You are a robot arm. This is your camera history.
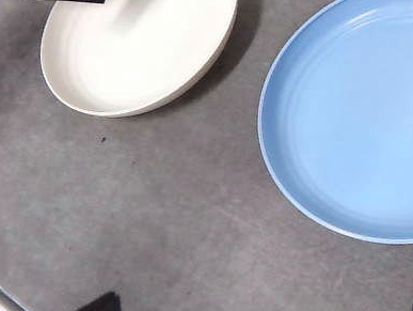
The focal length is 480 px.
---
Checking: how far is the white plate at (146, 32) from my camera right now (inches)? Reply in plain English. The white plate at (146, 32) sits about 18.1 inches away.
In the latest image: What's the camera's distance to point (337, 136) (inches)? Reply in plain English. Approximately 13.5 inches.
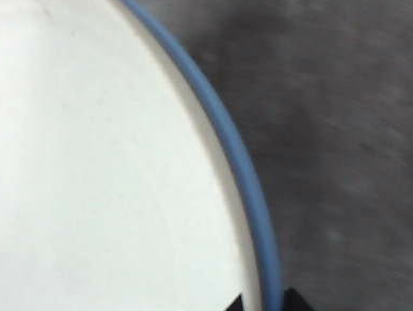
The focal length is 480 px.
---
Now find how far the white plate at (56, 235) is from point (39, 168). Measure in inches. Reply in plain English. About 1.0 inches apart.
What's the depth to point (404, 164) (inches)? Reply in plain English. About 8.1 inches from the camera.
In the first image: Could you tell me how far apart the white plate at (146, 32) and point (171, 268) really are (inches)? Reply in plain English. Straight line: 8.7 inches.
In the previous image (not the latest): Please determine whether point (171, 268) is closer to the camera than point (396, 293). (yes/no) no
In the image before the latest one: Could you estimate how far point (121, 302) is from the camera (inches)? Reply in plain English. Its depth is about 14.6 inches.
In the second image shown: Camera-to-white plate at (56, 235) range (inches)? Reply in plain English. 7.2 inches, roughly.
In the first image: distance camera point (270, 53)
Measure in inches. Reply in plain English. Close to 15.9 inches.
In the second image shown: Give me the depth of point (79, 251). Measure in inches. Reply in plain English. The depth is 6.9 inches.
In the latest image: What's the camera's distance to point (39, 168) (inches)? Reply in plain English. That's 7.3 inches.
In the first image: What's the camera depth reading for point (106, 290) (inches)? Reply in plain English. Around 15.0 inches.
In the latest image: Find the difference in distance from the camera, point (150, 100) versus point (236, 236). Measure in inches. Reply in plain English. It's 0.8 inches farther away.
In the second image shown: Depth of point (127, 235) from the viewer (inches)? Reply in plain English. 6.4 inches from the camera.
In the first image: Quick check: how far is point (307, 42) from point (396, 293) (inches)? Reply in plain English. I get 7.8 inches.
